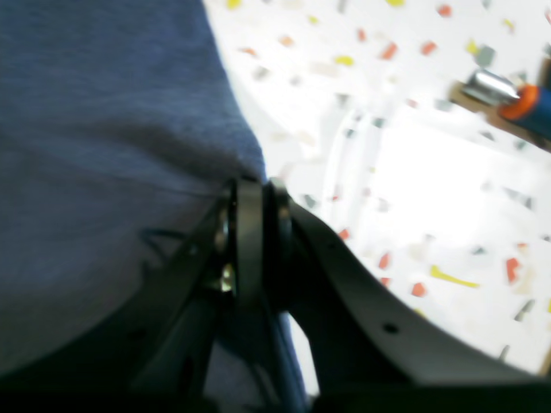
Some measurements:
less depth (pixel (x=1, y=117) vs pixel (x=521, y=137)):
pixel (x=1, y=117)
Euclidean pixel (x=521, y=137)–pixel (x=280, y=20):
0.157 m
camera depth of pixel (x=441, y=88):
0.190 m
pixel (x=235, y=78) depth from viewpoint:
0.183 m
